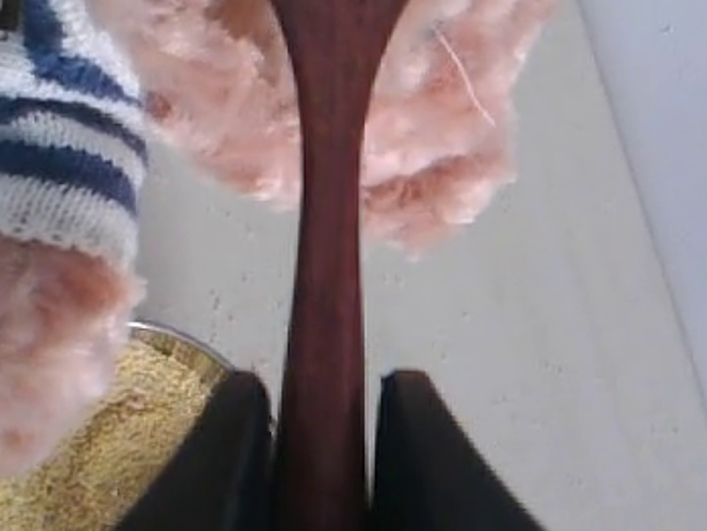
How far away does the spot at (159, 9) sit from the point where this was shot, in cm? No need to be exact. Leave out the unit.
19

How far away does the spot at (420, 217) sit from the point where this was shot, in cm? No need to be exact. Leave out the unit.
25

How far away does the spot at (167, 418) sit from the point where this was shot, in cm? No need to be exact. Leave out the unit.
34

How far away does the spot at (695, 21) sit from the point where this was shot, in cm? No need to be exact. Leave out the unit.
47

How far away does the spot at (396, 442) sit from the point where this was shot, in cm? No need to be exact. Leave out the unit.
10

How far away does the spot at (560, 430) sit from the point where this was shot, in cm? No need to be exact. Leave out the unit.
47

